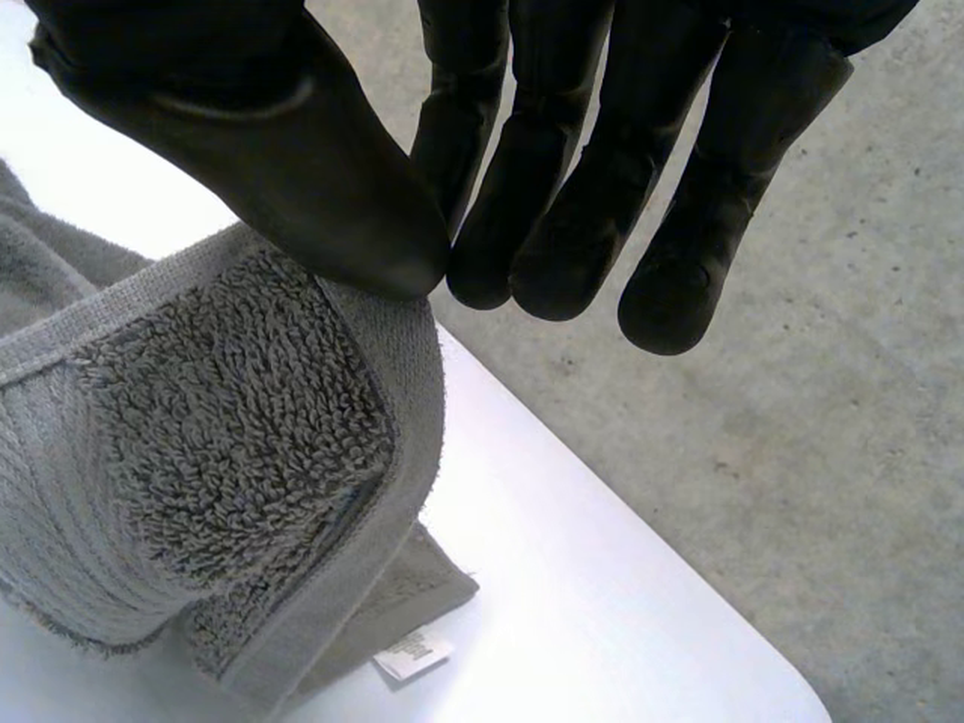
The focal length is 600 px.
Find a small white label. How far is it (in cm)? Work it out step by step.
Pixel: (424, 648)
Edge pixels: (405, 638), (423, 669)
Size in the image = √((423 - 405)² + (669 - 638)²) = 36 px
True size ≈ 1.8 cm
Depth = focal length · true size / size in the image = 600 · 1.8 / 36 = 30.0 cm
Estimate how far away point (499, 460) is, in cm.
57.1
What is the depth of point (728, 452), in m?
0.647
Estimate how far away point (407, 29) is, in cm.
76.6
